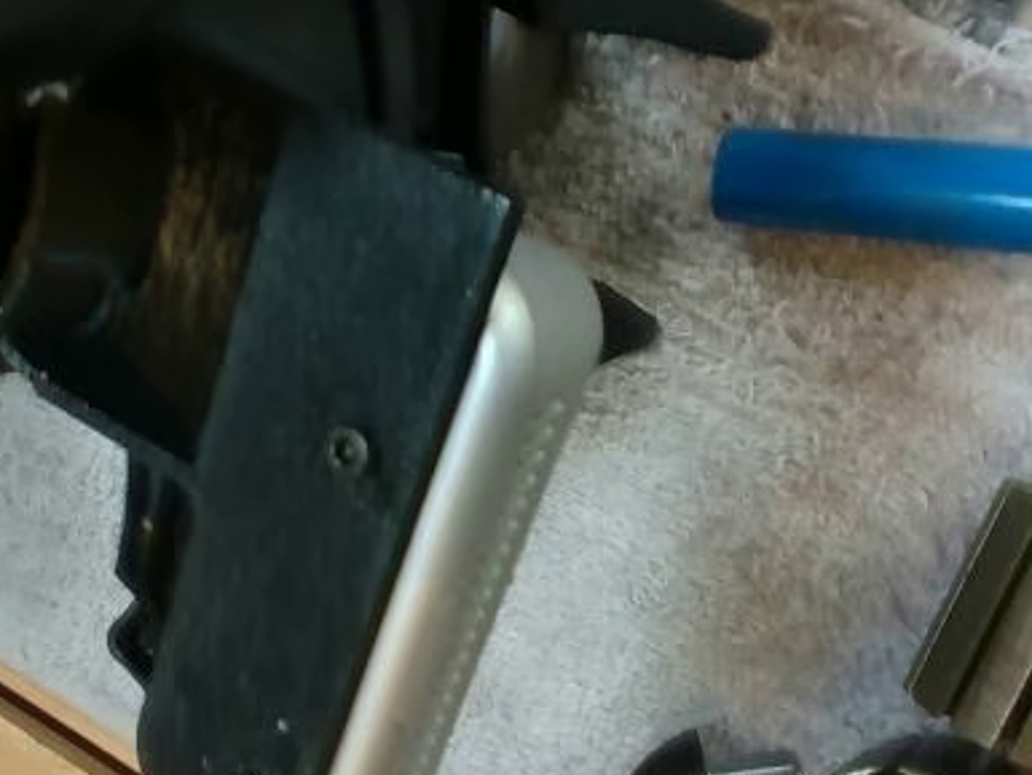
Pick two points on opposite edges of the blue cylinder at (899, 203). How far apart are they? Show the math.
Actual size ≈ 1.8 cm
Endpoints: (896, 241), (905, 139)
Size in pixels = √((905 − 896)² + (241 − 139)²) = 102 px
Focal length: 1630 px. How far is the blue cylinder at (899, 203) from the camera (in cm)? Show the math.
Depth = focal length × actual size / size in pixels = 1630 × 1.8 / 102 = 28.8 cm
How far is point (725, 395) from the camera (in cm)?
31.9
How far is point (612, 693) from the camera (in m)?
0.331
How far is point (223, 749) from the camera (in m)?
0.188
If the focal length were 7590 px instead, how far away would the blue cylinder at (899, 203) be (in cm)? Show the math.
Depth = focal length × actual size / size in pixels = 7590 × 1.8 / 102 = 133.9 cm
